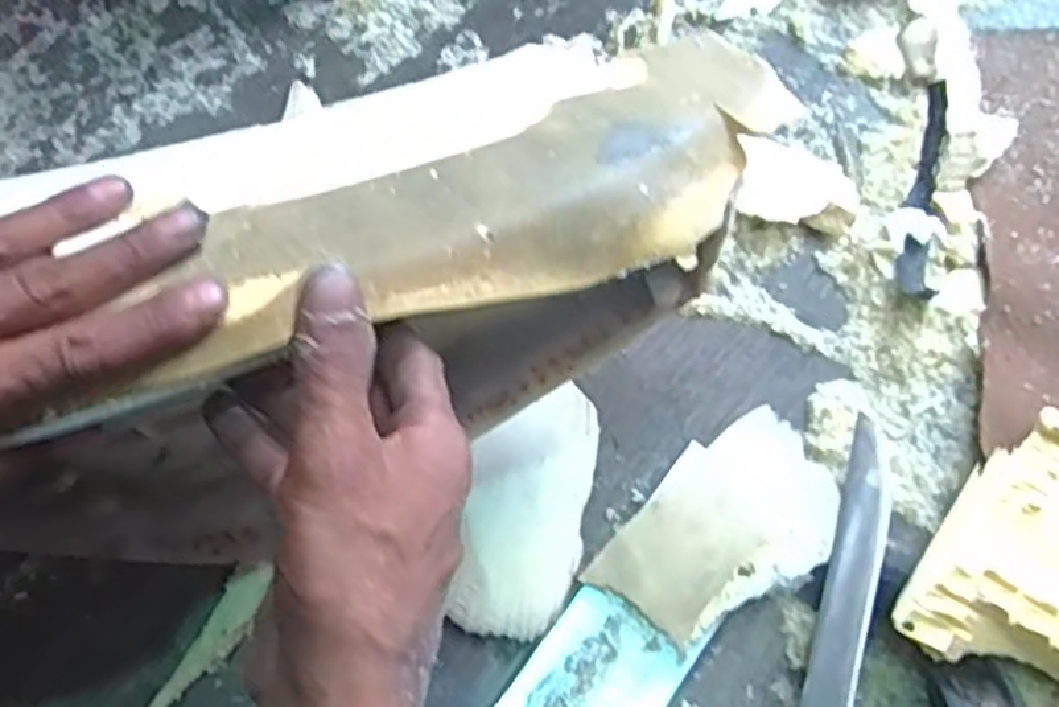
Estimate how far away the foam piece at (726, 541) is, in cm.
54.9
